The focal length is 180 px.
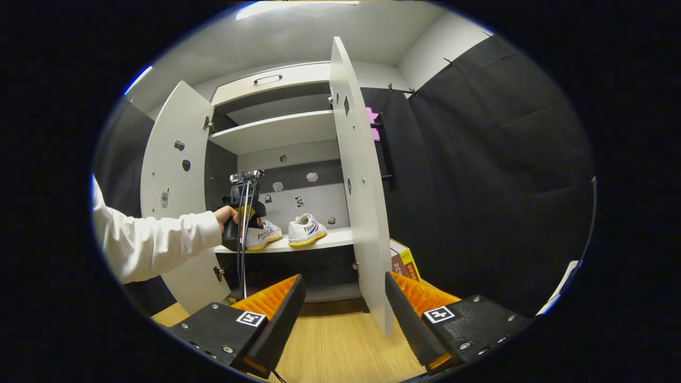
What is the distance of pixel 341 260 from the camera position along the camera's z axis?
0.75 m

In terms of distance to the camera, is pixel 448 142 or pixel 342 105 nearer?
pixel 342 105

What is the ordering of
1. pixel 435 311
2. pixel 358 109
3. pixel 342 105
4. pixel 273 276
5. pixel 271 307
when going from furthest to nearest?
pixel 273 276 > pixel 342 105 > pixel 358 109 > pixel 271 307 > pixel 435 311

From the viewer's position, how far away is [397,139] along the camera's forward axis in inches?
37.90

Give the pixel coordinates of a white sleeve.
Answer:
[154, 244]

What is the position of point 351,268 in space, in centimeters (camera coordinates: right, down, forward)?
(4.5, 37.7, 70.5)

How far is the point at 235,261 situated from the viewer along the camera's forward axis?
56.6 cm

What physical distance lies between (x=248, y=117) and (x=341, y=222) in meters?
0.71

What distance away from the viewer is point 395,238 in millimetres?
915

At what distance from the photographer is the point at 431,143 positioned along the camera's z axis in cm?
91.7

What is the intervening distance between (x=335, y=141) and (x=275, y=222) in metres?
0.51

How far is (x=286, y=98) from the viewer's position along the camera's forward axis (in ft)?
1.82

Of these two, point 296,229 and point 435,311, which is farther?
point 296,229

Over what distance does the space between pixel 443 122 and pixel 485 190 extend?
0.51m

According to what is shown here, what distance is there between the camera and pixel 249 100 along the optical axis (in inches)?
19.32

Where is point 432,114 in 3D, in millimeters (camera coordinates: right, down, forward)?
(581, -589, 850)

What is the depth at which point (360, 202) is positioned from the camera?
29.4cm

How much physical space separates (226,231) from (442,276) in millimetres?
1160
